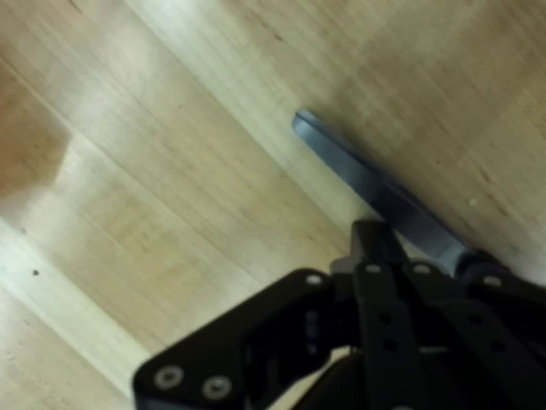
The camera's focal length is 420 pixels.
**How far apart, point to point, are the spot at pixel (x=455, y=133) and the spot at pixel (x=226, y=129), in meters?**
roughly 0.089 m

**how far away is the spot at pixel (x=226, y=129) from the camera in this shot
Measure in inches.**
roughly 6.7 in

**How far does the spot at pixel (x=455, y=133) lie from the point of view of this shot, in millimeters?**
roughly 154 mm

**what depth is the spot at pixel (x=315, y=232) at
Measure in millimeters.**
roughly 171 mm

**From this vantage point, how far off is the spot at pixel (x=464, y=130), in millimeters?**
roughly 153 mm

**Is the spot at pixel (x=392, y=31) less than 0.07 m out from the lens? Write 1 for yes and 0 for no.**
0

